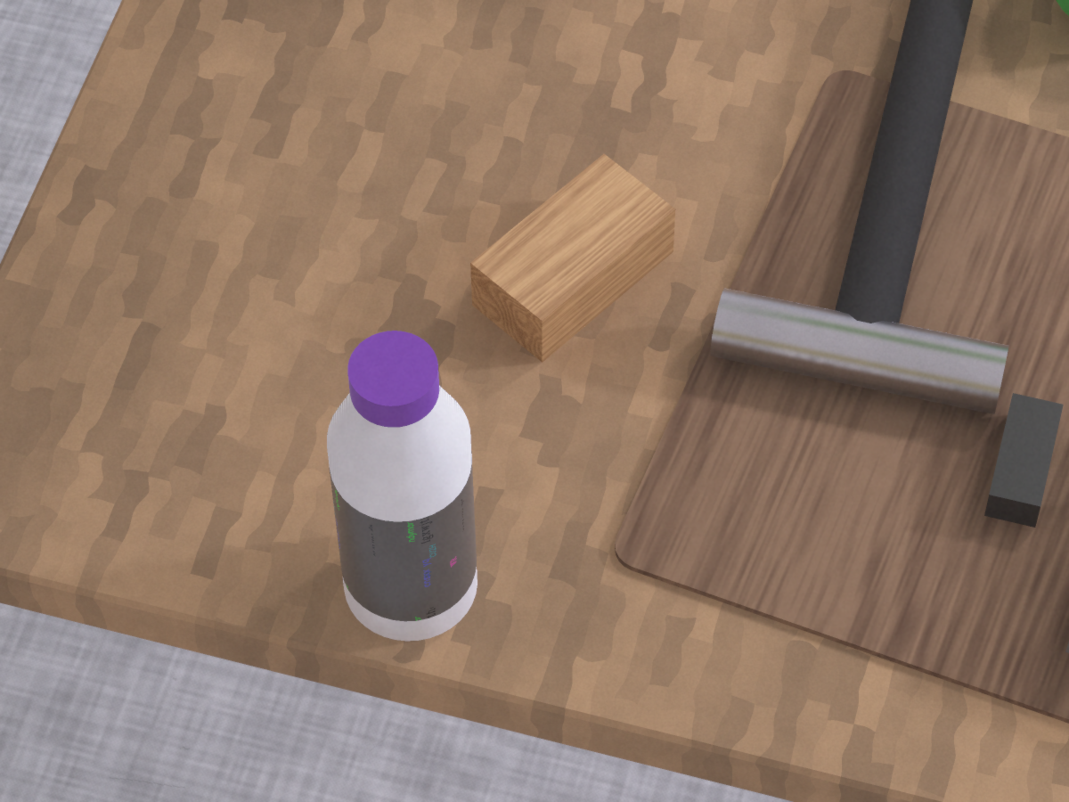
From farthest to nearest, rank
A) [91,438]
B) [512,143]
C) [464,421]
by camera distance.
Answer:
[512,143] → [91,438] → [464,421]

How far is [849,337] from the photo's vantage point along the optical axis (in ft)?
3.804

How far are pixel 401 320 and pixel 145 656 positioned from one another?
2.873 feet

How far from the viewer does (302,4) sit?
50.72 inches

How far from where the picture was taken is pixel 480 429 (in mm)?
1173

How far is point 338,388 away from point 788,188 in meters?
0.200

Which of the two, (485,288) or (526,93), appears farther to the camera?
(526,93)

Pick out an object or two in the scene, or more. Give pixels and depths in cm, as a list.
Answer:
- bottle (403, 492): 103.8 cm
- hammer (881, 255): 118.1 cm

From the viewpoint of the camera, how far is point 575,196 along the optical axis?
1197mm

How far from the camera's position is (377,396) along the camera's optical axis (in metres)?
1.011

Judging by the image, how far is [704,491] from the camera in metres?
1.153

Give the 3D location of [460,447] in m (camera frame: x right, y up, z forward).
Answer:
(-0.025, -0.016, 1.045)

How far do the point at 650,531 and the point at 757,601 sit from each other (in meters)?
0.049

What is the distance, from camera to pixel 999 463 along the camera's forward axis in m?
1.141

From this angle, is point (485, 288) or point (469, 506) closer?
point (469, 506)

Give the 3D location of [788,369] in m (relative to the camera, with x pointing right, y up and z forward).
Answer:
(0.097, 0.012, 1.171)

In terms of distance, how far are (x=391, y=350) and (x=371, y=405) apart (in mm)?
21

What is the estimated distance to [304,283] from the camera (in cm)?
121.0
